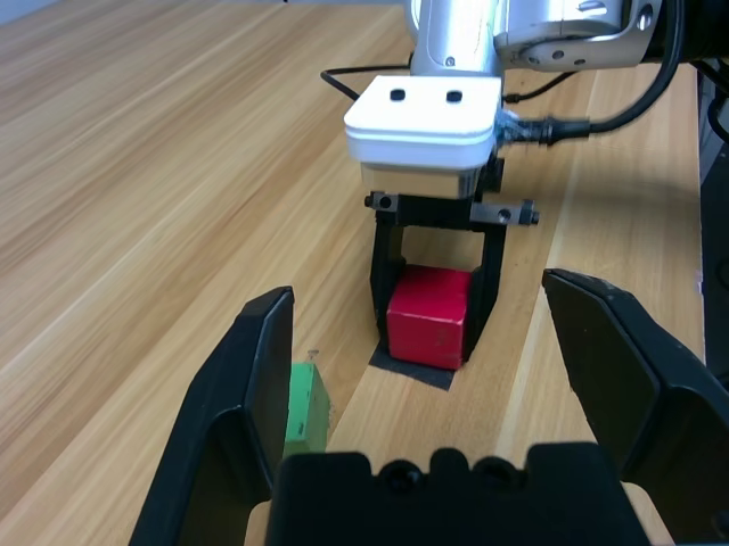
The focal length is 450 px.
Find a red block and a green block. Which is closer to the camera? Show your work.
Red block: pixel (426, 312), depth: about 23.8 cm
Green block: pixel (308, 427), depth: about 19.9 cm
Comparison: 19.9 < 23.8
Closer to the camera: green block
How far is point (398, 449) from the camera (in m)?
0.230
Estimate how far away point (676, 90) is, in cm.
42.4
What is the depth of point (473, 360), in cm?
26.0
